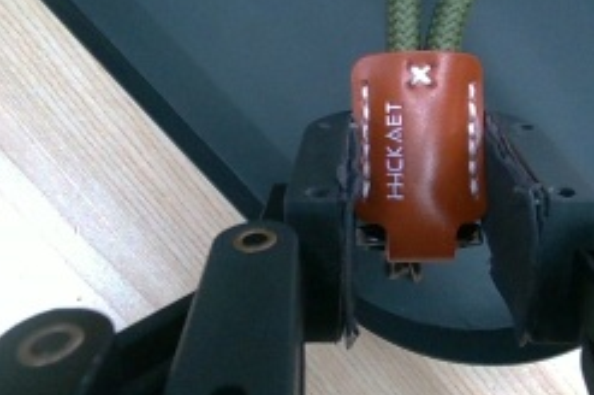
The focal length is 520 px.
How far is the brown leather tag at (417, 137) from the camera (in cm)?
9.3
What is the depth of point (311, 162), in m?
0.09
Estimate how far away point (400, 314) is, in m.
0.18
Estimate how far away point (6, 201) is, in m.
0.19
